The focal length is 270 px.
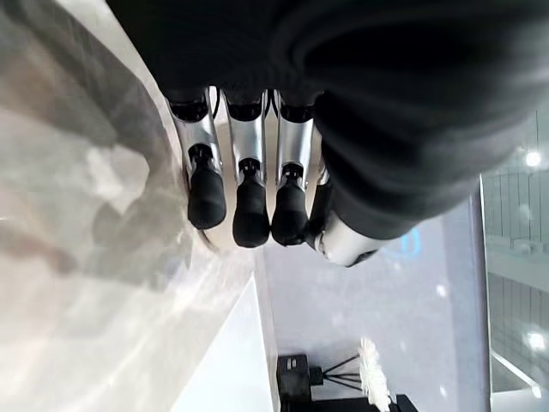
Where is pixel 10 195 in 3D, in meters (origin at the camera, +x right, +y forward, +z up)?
(-0.068, 0.068, 0.007)

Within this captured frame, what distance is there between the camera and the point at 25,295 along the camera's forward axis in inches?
2.70

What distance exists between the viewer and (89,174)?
0.095m

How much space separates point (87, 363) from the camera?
0.085 meters

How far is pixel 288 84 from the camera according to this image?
6.3 cm

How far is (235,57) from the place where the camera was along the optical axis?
0.059 meters

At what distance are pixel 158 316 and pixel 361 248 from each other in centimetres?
9.8

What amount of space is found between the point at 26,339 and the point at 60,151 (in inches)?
2.14

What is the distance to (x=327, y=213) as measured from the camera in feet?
0.317

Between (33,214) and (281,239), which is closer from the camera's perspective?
(33,214)

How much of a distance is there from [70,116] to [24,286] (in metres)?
0.055

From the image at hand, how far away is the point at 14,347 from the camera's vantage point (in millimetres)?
64

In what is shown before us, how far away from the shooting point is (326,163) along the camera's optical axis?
0.072m

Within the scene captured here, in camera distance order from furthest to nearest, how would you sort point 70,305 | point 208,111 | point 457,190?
point 208,111, point 70,305, point 457,190

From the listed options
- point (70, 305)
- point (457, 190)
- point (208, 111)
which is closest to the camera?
point (457, 190)

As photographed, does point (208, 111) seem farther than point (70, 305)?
Yes

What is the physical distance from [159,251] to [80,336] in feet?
0.181

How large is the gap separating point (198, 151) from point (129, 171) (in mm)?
31

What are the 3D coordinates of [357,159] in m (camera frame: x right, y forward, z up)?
(0.017, 0.060, 0.014)

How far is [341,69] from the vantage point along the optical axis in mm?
48

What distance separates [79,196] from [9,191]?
0.073ft

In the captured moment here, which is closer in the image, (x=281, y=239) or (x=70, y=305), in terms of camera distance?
(x=70, y=305)

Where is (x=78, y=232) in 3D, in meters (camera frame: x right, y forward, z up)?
(-0.066, 0.087, -0.003)
